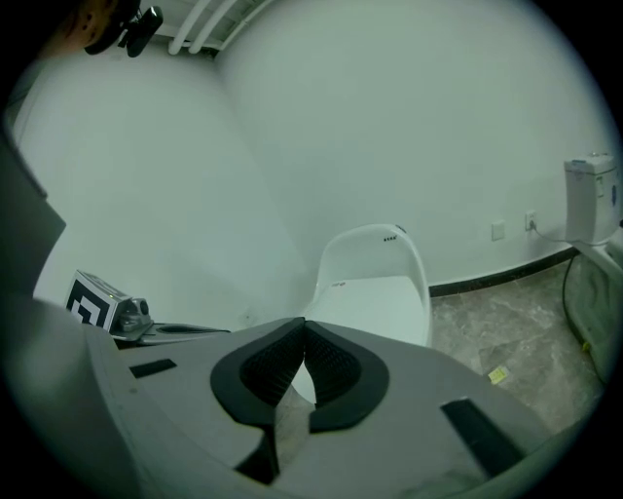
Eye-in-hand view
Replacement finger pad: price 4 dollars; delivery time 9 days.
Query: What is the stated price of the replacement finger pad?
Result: 4 dollars
Query: Estimate the distance from the camera to point (346, 217). A rough figure will do.
Result: In this image, the depth of point (346, 217) is roughly 31 in.
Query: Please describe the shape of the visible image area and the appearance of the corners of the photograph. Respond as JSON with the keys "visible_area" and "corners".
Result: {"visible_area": "roughly circular, as from a wide-angle lens", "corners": "dark"}
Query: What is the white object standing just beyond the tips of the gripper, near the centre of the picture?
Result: A white chair
Query: Of the two, point (225, 199) and point (401, 300), which is closest to the camera?
Result: The nearer to the camera, of point (225, 199) and point (401, 300), is point (401, 300).
Query: For this image, determine the depth of point (420, 165). A rough figure will do.
Result: The camera is separated from point (420, 165) by 20 in.
Query: Compute the depth of the point seen at (375, 287) in camera coordinates. A rough figure will do.
Result: The z-distance from the camera to the point seen at (375, 287) is 17 in.
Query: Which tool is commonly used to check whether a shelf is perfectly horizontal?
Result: A spirit level
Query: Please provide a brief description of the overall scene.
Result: The photograph shows the corner of a room with plain pale walls, a dark skirting board and a grey, stone-patterned floor. A gripper with black, ridged fingers occupies the foreground, with a piece of white furniture beyond it. A cube bearing a black-and-white marker is at the left, and a white appliance or container stands at the right.
